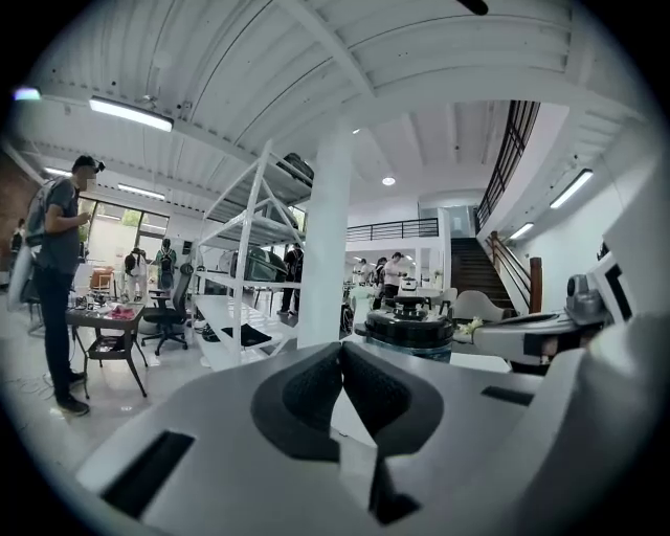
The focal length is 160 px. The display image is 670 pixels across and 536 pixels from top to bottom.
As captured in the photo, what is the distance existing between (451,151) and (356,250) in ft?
19.16

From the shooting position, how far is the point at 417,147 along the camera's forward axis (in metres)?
4.72

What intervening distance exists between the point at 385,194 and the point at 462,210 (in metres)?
3.35

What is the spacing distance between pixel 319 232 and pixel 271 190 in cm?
70.6

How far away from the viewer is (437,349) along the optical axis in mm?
303

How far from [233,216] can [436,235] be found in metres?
6.62

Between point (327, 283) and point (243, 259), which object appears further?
point (327, 283)

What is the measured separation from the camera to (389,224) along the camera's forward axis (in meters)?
6.71

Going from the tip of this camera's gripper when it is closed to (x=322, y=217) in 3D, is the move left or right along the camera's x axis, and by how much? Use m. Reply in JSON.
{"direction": "left", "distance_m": 0.125}

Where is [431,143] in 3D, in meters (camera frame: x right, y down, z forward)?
(3.422, -4.530, 4.486)

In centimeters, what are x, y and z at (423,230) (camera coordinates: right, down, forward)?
(349.3, -147.1, 603.7)

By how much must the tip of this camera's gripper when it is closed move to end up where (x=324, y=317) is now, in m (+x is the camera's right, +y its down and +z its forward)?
(-0.111, 0.299, 0.938)

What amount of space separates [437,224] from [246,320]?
690.0cm

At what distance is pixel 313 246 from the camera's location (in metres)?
1.12

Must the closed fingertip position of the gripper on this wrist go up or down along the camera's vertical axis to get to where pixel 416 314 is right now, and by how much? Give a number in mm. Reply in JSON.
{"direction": "down", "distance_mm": 78}

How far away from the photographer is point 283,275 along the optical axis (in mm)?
1195

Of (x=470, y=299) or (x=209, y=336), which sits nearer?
(x=470, y=299)

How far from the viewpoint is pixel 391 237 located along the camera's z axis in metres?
6.67

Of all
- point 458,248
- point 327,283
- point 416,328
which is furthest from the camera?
point 458,248

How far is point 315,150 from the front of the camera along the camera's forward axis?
1.99 meters

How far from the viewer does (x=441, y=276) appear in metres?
2.45

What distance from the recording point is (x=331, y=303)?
110.8cm

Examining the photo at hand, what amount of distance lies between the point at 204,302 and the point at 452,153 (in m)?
8.32

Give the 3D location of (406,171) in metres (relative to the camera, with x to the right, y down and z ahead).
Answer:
(3.031, -4.278, 6.175)

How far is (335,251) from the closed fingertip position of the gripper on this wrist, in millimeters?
1048

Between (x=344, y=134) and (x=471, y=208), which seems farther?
(x=471, y=208)

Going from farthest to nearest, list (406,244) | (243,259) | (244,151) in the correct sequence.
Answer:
(406,244)
(244,151)
(243,259)
